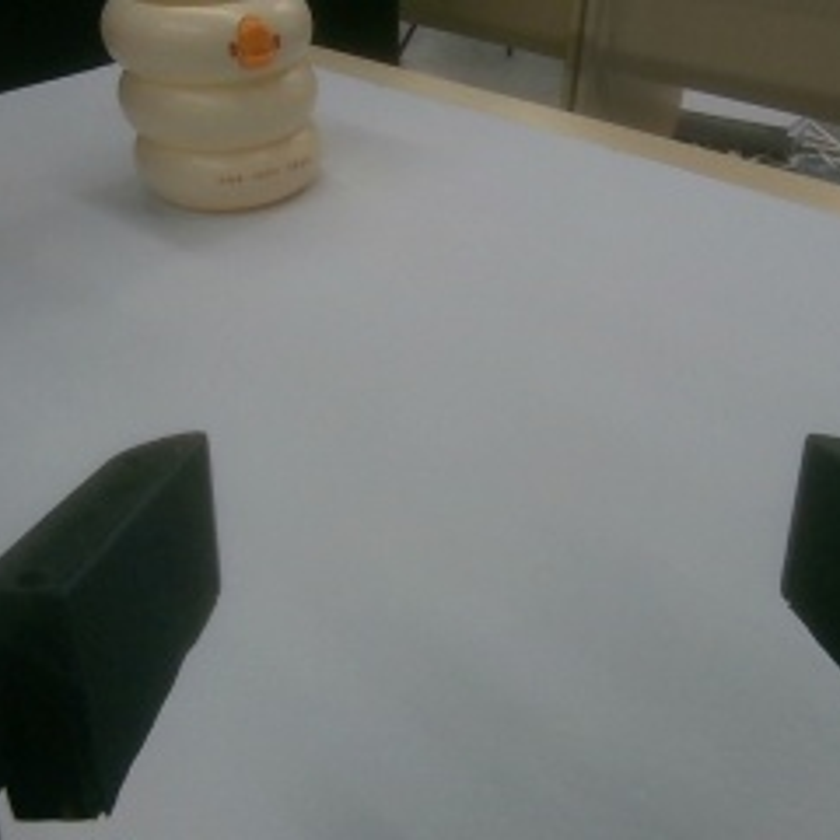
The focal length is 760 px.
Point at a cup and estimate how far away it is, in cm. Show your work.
Location: (215, 106)
Opposite edges: (120, 106), (313, 106)
Size in the image = 313 - 120 = 193 px
Physical size: about 9.7 cm
Depth = focal length * physical size / size in the image = 760 * 9.7 / 193 = 38.2 cm
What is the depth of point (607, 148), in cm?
47.9
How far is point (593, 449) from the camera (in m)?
0.27
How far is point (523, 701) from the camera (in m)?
0.20
